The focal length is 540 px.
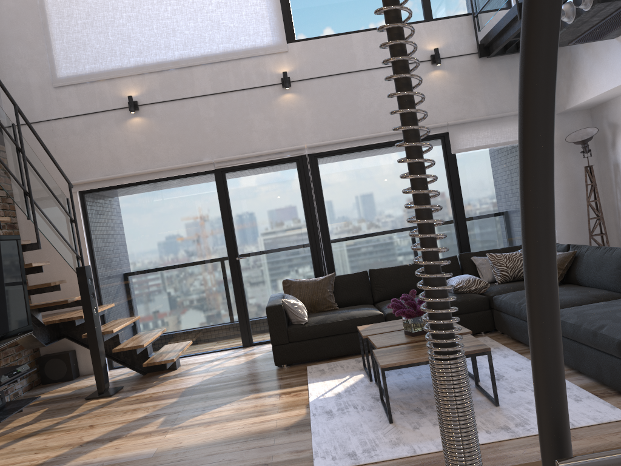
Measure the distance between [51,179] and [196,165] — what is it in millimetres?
1616

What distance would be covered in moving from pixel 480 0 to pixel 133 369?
539 cm

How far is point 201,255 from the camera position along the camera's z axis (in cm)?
611

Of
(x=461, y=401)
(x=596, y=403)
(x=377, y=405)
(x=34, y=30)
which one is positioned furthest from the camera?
(x=34, y=30)

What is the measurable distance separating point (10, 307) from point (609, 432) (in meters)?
3.83

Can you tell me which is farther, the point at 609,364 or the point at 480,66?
the point at 480,66

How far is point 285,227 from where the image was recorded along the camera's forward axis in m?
6.14

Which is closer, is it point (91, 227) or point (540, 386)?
point (540, 386)

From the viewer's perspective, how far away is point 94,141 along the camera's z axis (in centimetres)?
599

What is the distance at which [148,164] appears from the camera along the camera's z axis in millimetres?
6012

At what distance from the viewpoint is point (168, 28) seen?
5981 mm

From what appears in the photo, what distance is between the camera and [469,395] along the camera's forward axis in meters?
0.35

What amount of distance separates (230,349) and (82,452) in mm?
2673

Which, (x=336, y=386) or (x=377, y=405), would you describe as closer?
(x=377, y=405)

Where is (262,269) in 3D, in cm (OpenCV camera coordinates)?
(-55, 32, 614)

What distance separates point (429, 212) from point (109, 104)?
628 cm

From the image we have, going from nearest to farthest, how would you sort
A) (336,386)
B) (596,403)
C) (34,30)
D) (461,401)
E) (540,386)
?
(540,386), (461,401), (596,403), (336,386), (34,30)

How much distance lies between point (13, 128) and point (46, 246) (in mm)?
2070

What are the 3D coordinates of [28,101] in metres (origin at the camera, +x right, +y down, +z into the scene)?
(-3.13, -1.56, 5.97)

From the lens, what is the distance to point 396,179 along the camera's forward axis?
6162mm

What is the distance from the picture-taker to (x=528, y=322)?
0.65 feet

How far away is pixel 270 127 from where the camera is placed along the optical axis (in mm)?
6035

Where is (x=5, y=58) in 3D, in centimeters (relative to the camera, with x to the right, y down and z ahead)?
(-338, -202, 596)
